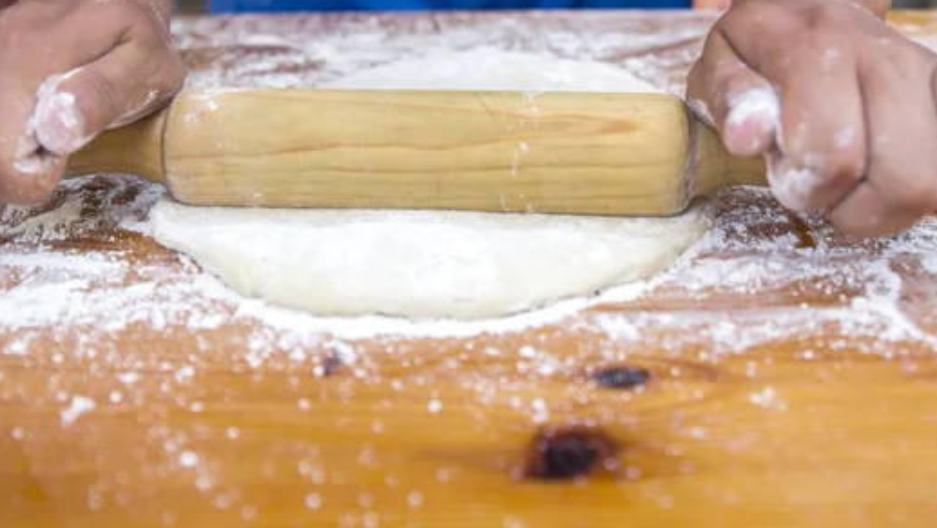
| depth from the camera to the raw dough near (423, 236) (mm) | 576 |
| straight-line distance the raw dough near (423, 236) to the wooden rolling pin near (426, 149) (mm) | 37 |
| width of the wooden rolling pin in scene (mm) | 44 |
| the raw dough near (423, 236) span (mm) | 210 |
